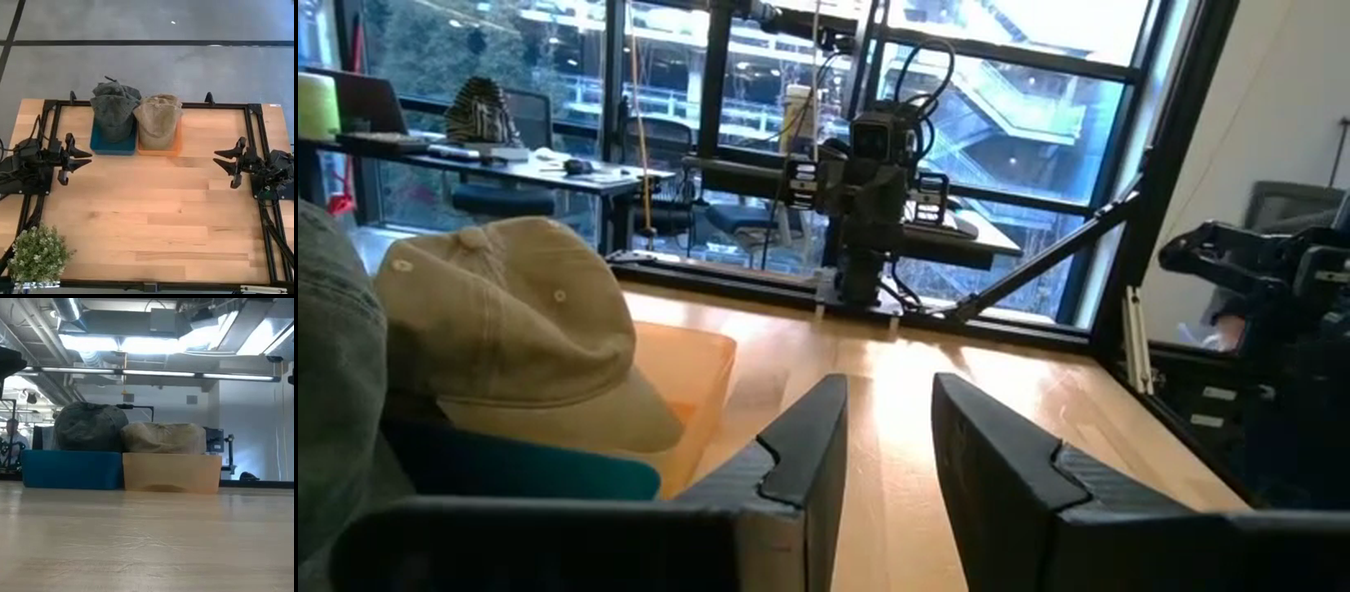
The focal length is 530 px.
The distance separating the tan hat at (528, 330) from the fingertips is 0.26 meters.
